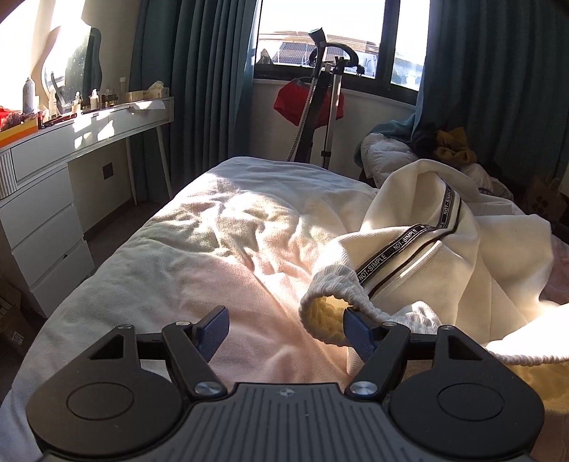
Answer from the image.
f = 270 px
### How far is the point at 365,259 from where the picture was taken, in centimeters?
26.8 centimeters.

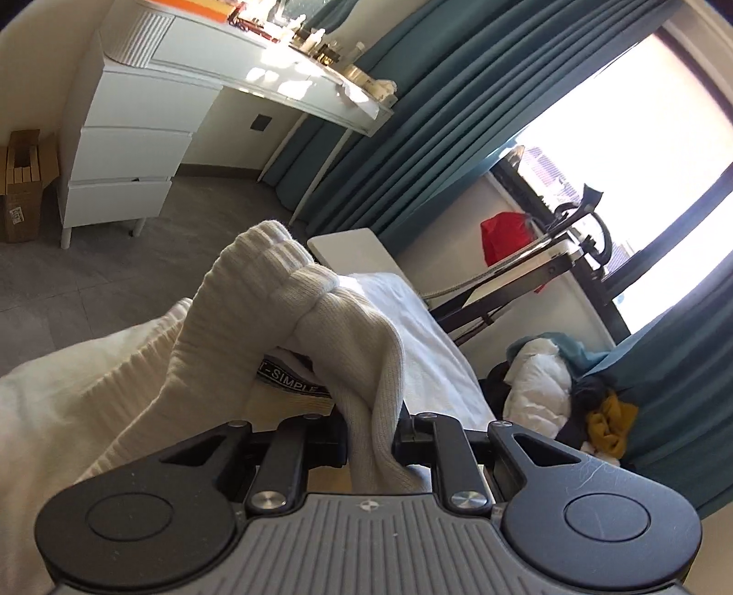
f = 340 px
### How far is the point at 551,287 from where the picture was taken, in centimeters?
134.6 centimeters.

